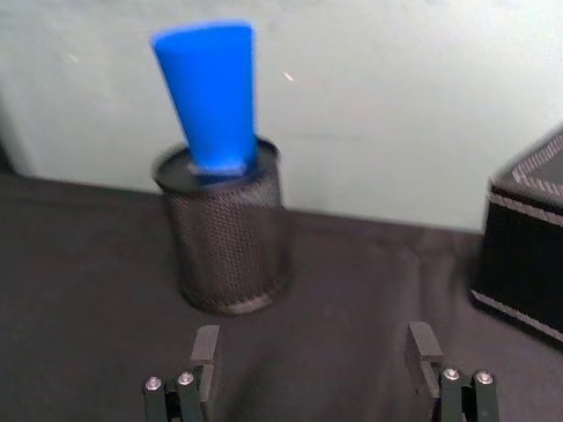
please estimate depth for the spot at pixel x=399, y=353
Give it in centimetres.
27.4 centimetres

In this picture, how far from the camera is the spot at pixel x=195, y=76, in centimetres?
25.7 centimetres

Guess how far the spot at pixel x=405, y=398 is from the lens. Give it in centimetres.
24.9 centimetres

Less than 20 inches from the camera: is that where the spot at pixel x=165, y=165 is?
yep

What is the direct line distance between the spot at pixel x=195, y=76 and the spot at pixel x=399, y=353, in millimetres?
201 millimetres

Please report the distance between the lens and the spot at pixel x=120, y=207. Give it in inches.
18.0 inches

